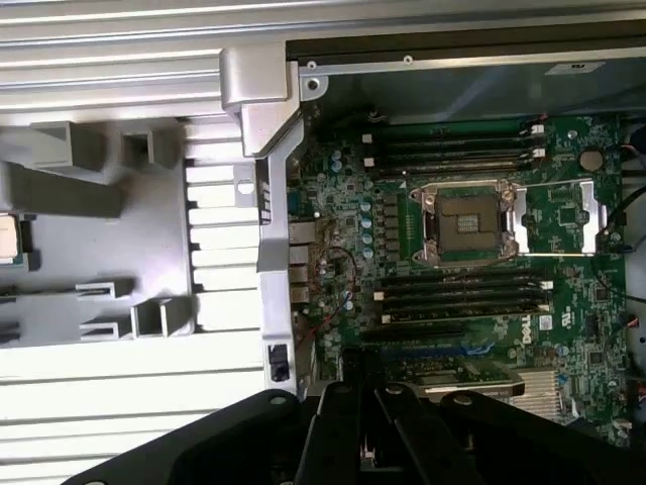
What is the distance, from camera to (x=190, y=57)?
369 millimetres

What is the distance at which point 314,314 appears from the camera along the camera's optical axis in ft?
1.180

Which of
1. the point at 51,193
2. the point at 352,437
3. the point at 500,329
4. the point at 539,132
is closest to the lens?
the point at 352,437

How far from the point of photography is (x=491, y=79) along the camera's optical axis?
0.769 ft

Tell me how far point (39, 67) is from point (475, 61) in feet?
1.273

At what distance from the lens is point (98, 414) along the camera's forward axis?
0.380 metres

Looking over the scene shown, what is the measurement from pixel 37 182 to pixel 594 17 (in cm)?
49.3

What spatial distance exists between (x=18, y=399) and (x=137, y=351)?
0.416 feet

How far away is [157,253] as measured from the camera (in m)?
0.369

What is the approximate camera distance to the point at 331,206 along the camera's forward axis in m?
0.357

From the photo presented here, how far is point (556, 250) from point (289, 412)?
34.3cm

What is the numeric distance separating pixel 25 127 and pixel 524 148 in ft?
1.495

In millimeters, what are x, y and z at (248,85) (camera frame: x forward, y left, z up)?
(204, 38, 83)

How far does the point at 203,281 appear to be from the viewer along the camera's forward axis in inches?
14.76

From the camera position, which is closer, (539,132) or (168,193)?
(539,132)

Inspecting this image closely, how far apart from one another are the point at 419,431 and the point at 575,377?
35.8 centimetres

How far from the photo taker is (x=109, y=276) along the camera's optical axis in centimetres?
36.8

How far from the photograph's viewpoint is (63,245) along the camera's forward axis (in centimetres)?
36.7

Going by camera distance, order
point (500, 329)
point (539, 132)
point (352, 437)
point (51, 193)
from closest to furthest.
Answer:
point (352, 437), point (51, 193), point (539, 132), point (500, 329)

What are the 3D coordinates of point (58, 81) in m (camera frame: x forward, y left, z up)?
(0.368, 0.248, 0.155)

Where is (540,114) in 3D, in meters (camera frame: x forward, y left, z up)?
(0.342, -0.189, 0.115)

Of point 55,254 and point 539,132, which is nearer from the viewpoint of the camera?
point 539,132

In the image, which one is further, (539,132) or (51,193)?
(539,132)
